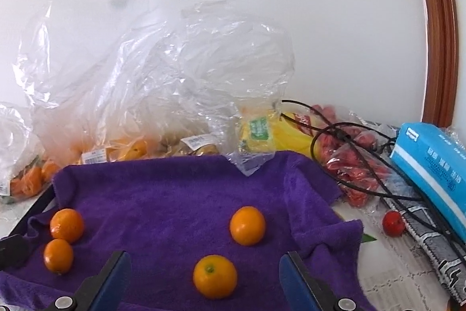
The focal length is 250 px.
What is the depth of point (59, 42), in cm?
20.1
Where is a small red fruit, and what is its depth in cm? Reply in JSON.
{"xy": [394, 227], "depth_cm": 19.2}
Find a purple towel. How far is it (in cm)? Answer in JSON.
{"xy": [166, 211], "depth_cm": 27.5}
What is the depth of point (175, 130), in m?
0.334
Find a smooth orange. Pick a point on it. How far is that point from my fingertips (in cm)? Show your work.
Where the fingertips would meet: pixel (207, 257), depth: about 12.9 cm
Smooth orange: pixel (215, 277), depth: about 16.4 cm
Ahead = object depth - fingertip depth = 16.4 - 12.9 = 3.5 cm
Right of the fingertips: about 0.6 cm
Down from the fingertips: about 2.5 cm
Straight-line distance = sqrt(ahead^2 + right^2 + down^2) = sqrt(3.5^2 + 0.6^2 + 2.5^2) = 4.3 cm
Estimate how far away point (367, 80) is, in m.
0.352
